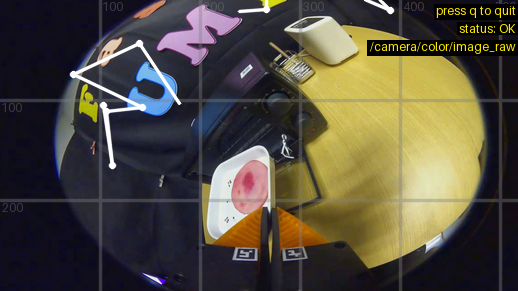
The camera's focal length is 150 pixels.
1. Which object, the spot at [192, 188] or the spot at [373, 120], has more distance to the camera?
the spot at [192, 188]
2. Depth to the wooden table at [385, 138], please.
about 7.3in
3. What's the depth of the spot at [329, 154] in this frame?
about 10.7in
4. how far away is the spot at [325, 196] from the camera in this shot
about 9.5in
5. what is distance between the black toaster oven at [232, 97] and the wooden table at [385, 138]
about 10.9in
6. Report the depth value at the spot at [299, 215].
about 10.4in
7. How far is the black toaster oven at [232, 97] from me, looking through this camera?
about 9.3in
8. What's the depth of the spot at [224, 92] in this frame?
about 11.6in
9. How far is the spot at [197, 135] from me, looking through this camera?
about 12.6in
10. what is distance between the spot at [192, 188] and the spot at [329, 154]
about 32.9in
